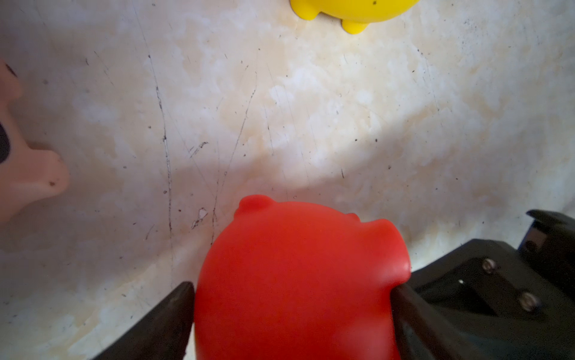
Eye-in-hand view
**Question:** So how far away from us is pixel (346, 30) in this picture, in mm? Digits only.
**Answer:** 185

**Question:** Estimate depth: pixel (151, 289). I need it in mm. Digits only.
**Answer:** 140

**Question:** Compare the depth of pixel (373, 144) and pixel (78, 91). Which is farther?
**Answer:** pixel (373, 144)

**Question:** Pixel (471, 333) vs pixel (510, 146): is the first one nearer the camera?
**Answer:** yes

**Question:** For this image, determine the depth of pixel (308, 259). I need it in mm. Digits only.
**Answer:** 80

